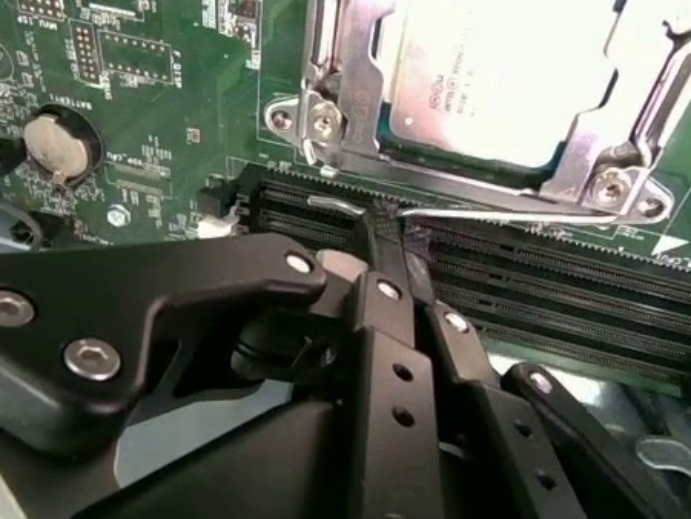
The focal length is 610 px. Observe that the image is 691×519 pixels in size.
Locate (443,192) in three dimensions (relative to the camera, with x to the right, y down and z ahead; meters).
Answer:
(0.026, -0.017, 0.161)

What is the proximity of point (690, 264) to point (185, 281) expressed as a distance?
0.131 m

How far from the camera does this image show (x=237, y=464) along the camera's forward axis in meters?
0.071

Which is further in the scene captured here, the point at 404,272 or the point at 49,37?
the point at 49,37

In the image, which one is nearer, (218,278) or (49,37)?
(218,278)

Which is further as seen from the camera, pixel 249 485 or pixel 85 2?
pixel 85 2

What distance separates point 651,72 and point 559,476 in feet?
0.282

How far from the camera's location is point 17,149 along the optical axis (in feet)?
0.605

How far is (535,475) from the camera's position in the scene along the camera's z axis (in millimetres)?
83

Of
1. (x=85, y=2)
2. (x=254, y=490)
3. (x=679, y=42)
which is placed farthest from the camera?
(x=85, y=2)

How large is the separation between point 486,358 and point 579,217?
0.176 ft

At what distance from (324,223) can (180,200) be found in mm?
48

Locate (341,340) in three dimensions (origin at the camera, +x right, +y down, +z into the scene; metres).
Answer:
(-0.001, 0.014, 0.107)

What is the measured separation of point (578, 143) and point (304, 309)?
0.074m

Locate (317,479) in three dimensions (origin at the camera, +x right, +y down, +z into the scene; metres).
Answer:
(-0.004, 0.027, 0.074)

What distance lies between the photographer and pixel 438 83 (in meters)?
0.135

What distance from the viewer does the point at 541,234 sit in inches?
6.39

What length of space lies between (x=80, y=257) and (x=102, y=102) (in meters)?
0.099

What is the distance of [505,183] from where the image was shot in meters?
0.152

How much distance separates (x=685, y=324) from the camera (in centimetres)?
16.3

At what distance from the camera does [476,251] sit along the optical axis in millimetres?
168

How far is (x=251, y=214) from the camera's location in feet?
0.542

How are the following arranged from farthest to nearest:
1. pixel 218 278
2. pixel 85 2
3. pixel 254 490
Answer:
pixel 85 2 → pixel 218 278 → pixel 254 490
